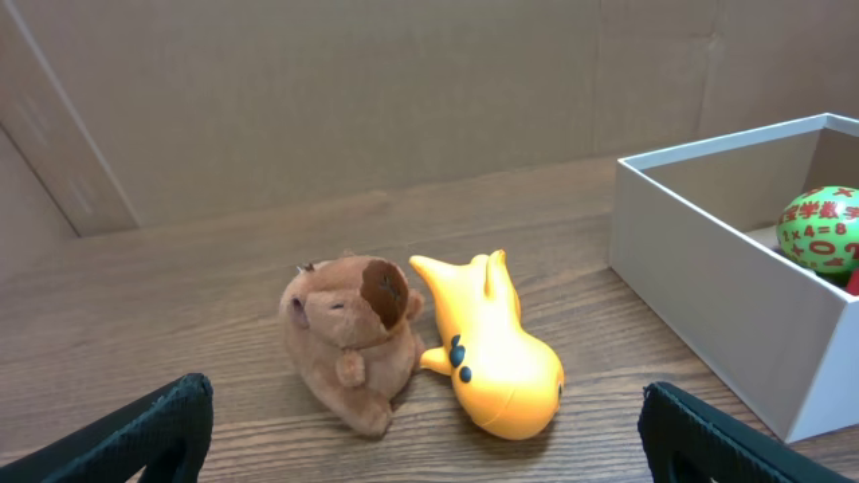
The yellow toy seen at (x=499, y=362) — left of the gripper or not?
no
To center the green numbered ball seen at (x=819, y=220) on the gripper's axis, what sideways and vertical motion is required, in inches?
Move 11.0 inches right and 2.0 inches down.
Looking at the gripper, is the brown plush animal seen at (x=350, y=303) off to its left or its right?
left
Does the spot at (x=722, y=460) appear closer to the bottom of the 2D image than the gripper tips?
Yes.
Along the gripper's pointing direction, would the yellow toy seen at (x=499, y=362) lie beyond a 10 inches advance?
no
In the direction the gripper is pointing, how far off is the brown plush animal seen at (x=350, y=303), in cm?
13.5 centimeters ahead.
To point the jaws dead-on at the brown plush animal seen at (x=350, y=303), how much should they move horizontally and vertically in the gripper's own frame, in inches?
You'd move 1.8 inches left and 2.6 inches down.
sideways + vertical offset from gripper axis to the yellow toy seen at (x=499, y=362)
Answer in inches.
Shift 1.5 inches right and 3.6 inches down.
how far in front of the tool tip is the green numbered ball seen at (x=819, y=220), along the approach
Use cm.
That'd be 21.7 centimeters.
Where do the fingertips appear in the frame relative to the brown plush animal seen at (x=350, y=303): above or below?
The fingertips appear below the brown plush animal seen at (x=350, y=303) in the frame.
